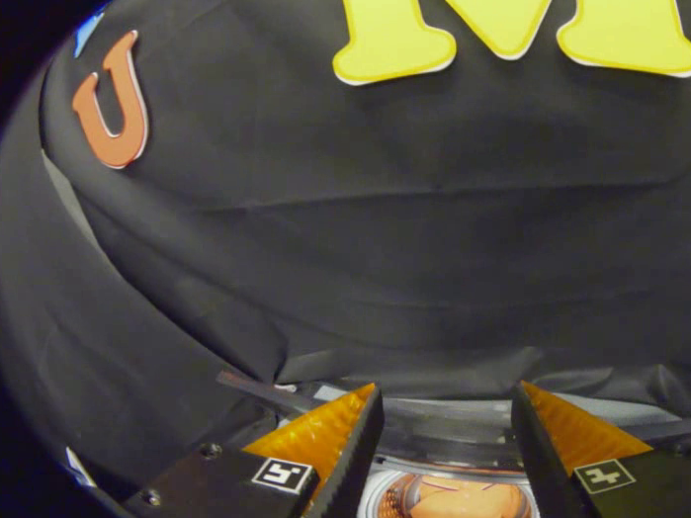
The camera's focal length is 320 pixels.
Q1. How far into the scene is the black cloth wall near (455, 241), counting from the camera? [centimetres] Roughly is fine. Answer in a sentence. If something is missing from the image, reply "not visible".
A1. That's 42 cm.

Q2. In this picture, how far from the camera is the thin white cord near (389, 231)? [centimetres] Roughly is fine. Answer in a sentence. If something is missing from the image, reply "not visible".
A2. not visible

Q3. Compute the depth of pixel (286, 299) in camera coordinates. [centimetres] Roughly is fine. Answer in a sentence.
A3. Its depth is about 70 cm.

